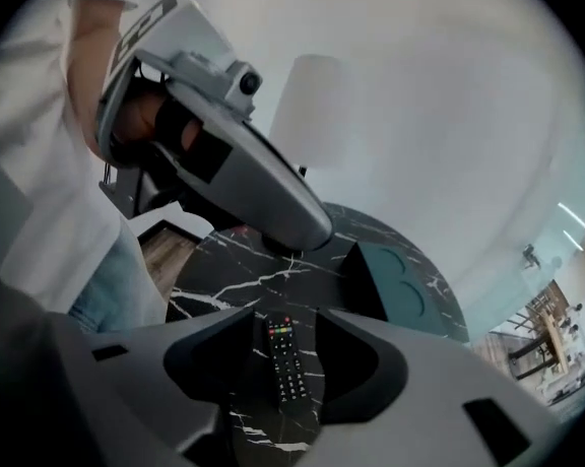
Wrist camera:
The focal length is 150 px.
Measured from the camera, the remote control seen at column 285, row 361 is 0.180 metres away.
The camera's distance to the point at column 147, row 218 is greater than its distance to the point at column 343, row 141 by 0.703 metres.
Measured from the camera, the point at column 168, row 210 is 1.245 metres away.
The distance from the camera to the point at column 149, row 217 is 1.208 metres.
